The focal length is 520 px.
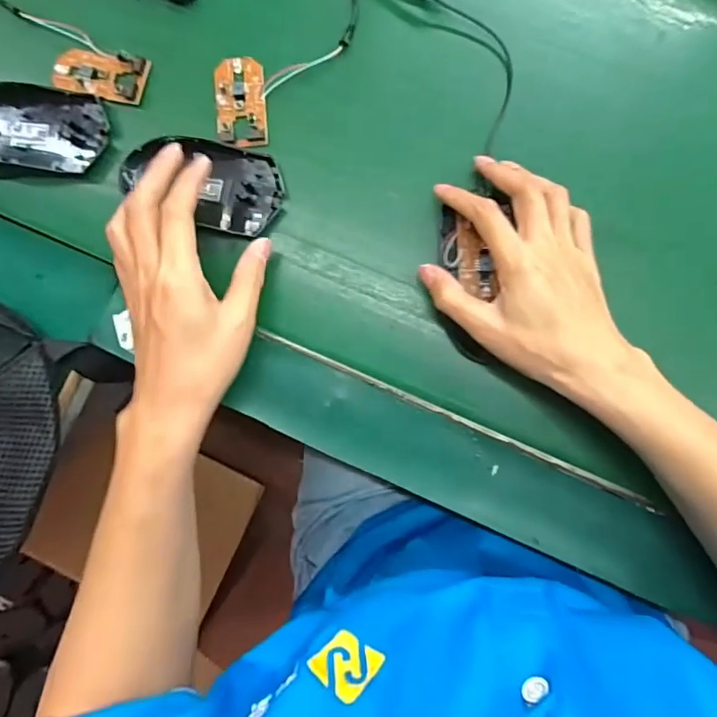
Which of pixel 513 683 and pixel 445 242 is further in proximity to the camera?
pixel 445 242

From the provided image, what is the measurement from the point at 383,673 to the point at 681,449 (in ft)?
0.626

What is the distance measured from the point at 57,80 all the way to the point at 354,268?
0.262m

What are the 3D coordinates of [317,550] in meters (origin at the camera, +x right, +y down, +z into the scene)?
(-0.037, 0.177, 0.530)

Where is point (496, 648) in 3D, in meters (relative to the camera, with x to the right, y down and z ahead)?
(0.058, 0.116, 0.231)

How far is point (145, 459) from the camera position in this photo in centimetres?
30.3

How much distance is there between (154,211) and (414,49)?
229mm

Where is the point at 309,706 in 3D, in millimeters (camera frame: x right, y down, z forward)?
(-17, 128, 217)

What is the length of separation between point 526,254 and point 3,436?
0.344 m

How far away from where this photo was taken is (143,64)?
0.363 metres

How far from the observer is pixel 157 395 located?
0.301 meters

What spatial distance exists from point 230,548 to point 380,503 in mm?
275

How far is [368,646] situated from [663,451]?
18.5cm

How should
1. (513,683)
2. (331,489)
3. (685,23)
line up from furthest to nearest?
(331,489)
(685,23)
(513,683)

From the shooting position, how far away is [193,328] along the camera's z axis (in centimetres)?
29.8

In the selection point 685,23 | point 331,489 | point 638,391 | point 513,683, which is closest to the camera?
point 513,683

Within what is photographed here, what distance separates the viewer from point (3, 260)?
366 mm

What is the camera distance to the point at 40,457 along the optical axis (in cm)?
34.8

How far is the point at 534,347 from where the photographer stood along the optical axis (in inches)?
11.74

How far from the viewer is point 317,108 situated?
1.217 ft

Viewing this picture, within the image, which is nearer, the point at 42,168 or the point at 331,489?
the point at 42,168

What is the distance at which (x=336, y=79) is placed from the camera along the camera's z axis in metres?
0.369

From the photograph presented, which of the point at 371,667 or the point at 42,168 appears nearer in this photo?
the point at 371,667
